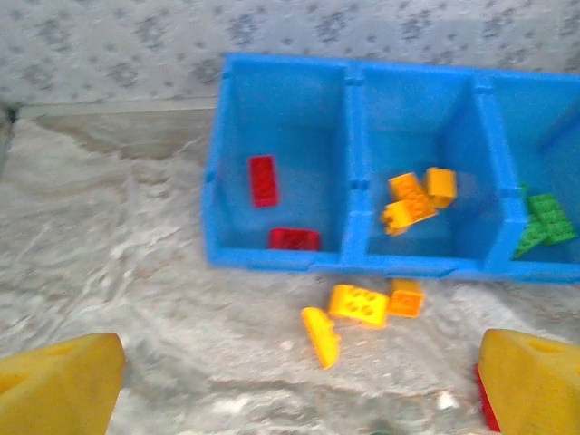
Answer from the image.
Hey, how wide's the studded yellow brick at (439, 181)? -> It measures about 38 mm.
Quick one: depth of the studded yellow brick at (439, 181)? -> The studded yellow brick at (439, 181) sits about 446 mm away.
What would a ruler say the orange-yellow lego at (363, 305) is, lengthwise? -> 61 mm, roughly.
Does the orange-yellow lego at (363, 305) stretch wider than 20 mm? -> Yep.
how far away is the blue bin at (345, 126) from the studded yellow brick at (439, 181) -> Around 149 mm, point to point.
